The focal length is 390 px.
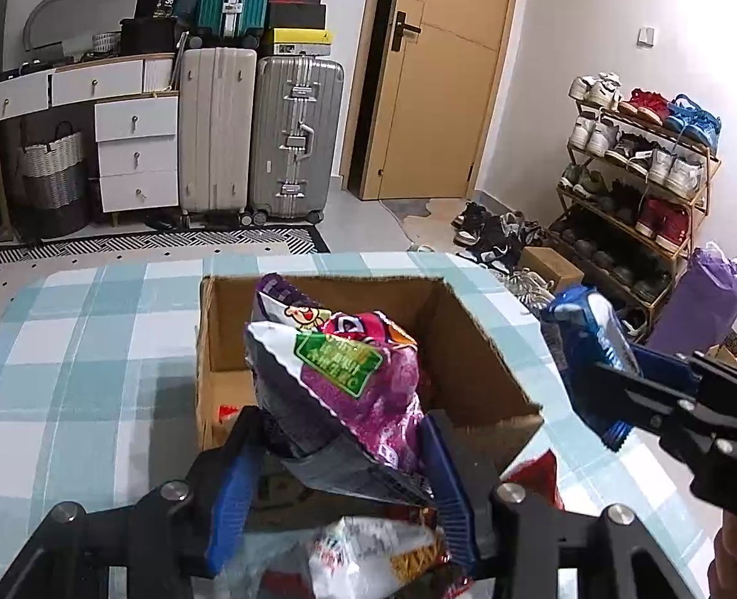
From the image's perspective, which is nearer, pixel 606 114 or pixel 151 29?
pixel 151 29

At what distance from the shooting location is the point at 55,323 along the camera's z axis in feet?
1.200

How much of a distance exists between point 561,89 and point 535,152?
455 millimetres

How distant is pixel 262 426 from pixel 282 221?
181.6 centimetres

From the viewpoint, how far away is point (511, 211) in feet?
7.458

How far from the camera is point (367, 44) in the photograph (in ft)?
6.045

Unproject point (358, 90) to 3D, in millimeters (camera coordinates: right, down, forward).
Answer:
(-40, -1193, 1990)

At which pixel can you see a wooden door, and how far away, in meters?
[444,61], 1.942 meters

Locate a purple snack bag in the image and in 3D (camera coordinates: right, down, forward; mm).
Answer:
(355,382), at (-3, 21, 100)

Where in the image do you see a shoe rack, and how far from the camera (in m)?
(639, 174), 1.364 m

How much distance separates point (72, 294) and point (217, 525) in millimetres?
510

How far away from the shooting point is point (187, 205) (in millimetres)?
1622

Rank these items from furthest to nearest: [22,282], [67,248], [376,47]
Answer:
1. [376,47]
2. [67,248]
3. [22,282]

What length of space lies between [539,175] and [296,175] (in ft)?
4.819

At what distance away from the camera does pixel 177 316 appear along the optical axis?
1.400 feet

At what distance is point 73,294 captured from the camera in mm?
417

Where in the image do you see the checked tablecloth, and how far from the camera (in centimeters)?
[72,363], 32.6 centimeters

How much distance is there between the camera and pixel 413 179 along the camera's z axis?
7.597 ft

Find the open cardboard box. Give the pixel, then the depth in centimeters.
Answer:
(481, 363), 30.6 centimeters

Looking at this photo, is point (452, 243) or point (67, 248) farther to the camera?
point (452, 243)

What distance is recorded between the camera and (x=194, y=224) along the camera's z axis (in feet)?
5.480

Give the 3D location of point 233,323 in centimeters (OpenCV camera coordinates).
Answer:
(-11.9, 2.1, 33.0)
